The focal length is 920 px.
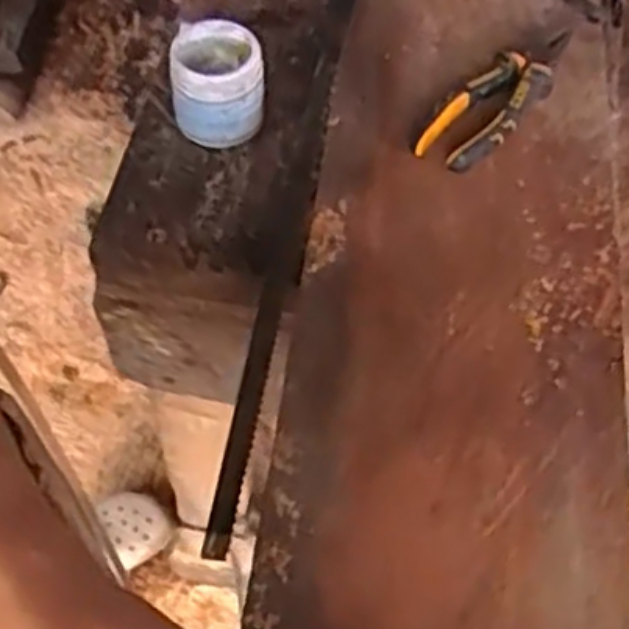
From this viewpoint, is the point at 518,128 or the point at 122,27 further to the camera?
the point at 122,27

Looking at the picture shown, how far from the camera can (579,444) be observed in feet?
1.734

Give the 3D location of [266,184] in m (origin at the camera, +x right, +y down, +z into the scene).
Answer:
(-0.039, -0.103, 0.745)

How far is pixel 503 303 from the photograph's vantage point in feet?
1.933

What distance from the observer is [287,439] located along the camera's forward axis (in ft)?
1.747

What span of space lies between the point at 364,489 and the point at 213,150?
1.134 ft

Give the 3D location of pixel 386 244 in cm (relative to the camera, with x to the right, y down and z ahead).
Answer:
(4.8, -4.7, 62.2)

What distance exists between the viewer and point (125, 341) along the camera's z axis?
78.8cm

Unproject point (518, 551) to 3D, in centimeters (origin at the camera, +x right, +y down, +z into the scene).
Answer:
(11.1, 12.8, 49.3)

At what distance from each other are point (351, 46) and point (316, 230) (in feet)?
0.614

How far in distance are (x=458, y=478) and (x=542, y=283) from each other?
15.5cm

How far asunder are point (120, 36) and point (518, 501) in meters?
1.748

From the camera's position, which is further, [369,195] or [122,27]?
[122,27]

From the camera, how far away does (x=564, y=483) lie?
0.514m

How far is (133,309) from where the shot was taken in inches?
29.25

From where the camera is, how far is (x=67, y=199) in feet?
5.799

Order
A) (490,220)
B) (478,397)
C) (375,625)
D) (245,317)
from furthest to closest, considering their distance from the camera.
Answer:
(245,317), (490,220), (478,397), (375,625)

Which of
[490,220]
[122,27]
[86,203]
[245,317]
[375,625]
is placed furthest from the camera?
[122,27]

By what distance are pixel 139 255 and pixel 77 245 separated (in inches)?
41.55

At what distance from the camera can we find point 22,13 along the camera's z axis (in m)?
1.873

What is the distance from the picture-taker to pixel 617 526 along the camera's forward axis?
1.632 feet

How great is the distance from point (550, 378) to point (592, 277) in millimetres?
90
